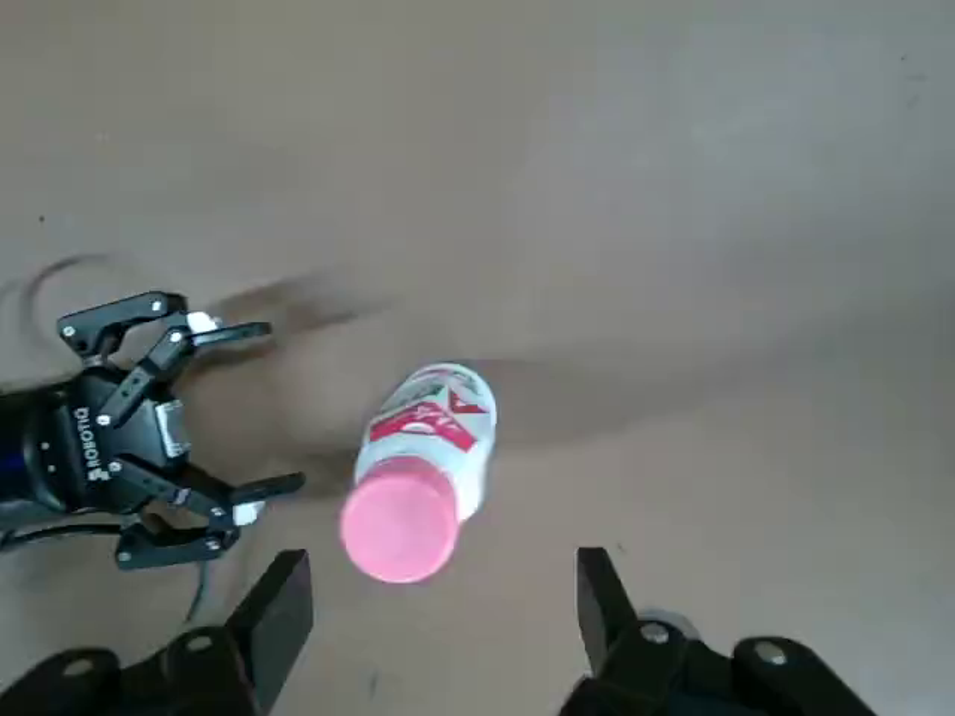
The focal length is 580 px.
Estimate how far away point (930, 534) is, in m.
0.391
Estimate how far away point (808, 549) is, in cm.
39.5
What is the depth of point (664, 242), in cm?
37.5
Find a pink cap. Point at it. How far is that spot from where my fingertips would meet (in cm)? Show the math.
Where the fingertips would meet: at (447, 563), depth ~ 15.6 cm
Pink cap: at (399, 515), depth ~ 19.0 cm
Forward = object depth - fingertip depth = 19.0 - 15.6 = 3.4 cm
Right of the fingertips ~ -1.8 cm
Down from the fingertips ~ -0.4 cm
Total distance = sqrt(forward**2 + right**2 + down**2) = sqrt(3.4**2 + (-1.8)**2 + (-0.4)**2) = 3.9 cm
